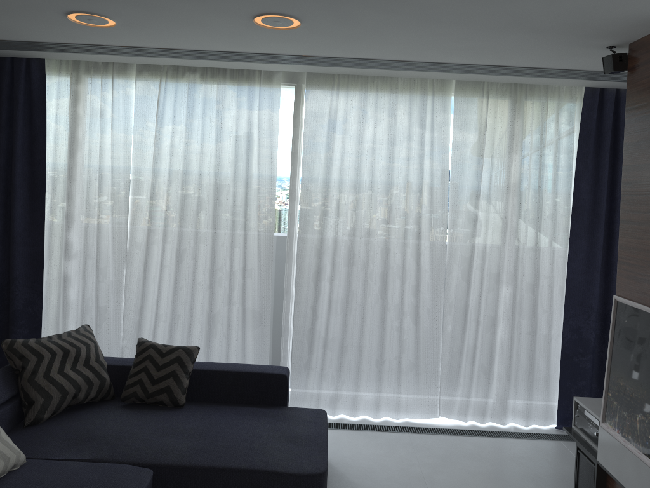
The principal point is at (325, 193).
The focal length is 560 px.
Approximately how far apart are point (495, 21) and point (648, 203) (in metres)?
1.16

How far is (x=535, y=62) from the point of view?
11.5ft

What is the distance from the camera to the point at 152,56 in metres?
3.86

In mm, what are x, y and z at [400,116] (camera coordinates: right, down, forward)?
(568, -583, 4231)

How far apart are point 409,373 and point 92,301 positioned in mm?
2463

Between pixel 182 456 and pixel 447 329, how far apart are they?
2.16 metres

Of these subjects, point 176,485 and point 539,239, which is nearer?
point 176,485

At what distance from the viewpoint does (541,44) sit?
3095 millimetres

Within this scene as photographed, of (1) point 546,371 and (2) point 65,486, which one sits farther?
(1) point 546,371

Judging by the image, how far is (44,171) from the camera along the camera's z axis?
4175mm

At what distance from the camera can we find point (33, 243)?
13.7 ft

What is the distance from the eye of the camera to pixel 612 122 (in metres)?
4.22

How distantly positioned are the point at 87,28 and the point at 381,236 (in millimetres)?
2405

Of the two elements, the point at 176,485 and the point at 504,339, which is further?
the point at 504,339

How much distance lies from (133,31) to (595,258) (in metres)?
3.54

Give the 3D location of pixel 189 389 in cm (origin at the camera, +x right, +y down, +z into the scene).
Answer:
(-87, 125, 359)

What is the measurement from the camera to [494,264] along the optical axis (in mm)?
4198

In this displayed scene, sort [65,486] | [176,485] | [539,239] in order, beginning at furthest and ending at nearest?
[539,239] → [176,485] → [65,486]

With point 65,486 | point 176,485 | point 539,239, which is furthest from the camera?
point 539,239

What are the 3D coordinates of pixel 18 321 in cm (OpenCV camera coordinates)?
(-228, 95, 416)

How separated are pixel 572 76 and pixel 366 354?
96.8 inches

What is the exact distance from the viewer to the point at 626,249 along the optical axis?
2923mm

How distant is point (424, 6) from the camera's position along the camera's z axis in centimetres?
259
